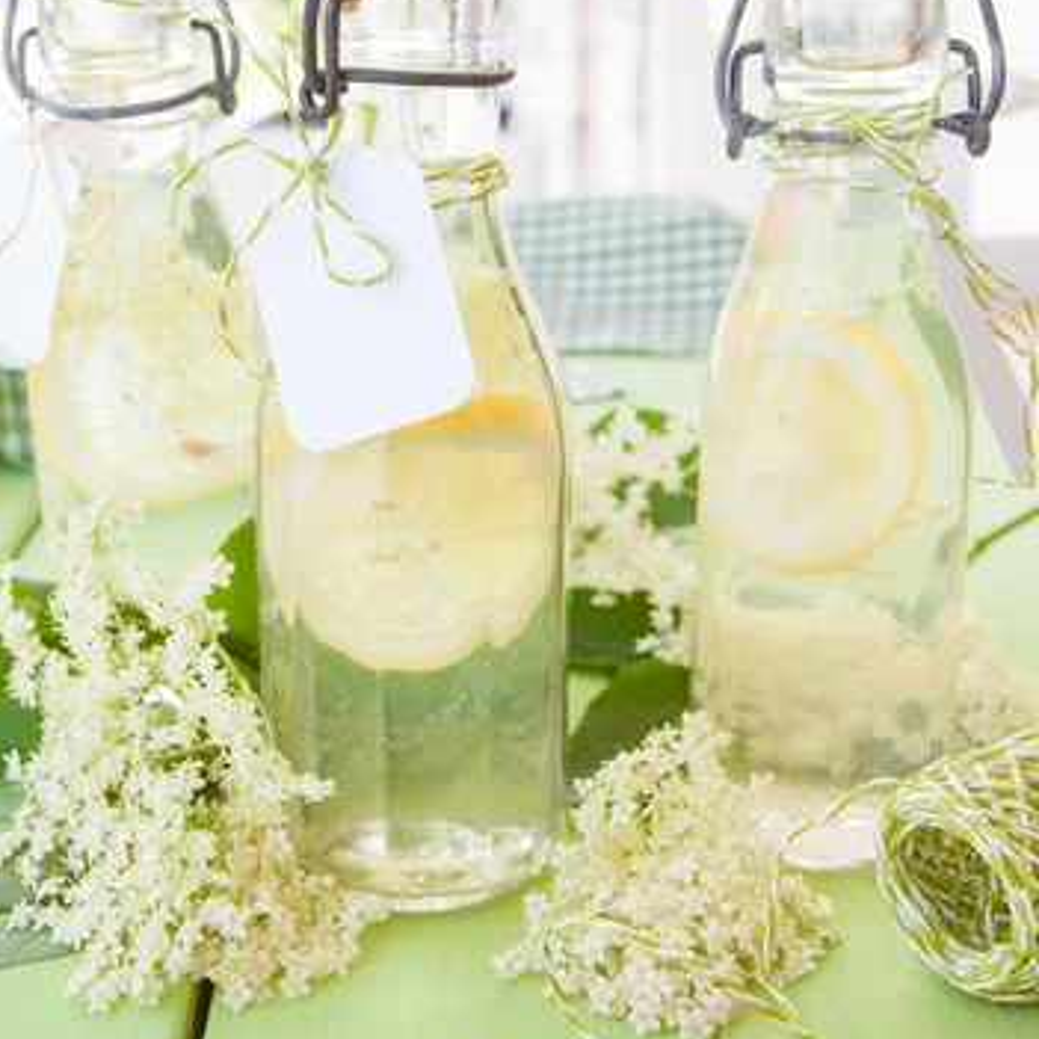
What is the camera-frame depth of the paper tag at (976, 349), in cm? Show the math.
Edge pixels: (930, 233), (1031, 466)
True size across the view ≈ 7.6 cm
Size in the image = sqrt((1031 - 930)^2 + (466 - 233)^2) = 254 px
Focal length ≈ 1670 px
Distance from the camera = focal length * true size / size in the image = 1670 * 7.6 / 254 = 50.0 cm
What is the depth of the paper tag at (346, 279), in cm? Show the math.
Edge pixels: (334, 144), (405, 428)
True size across the view ≈ 7.8 cm
Size in the image = sqrt((405 - 334)^2 + (428 - 144)^2) = 293 px
Distance from the camera = focal length * true size / size in the image = 1670 * 7.8 / 293 = 44.5 cm
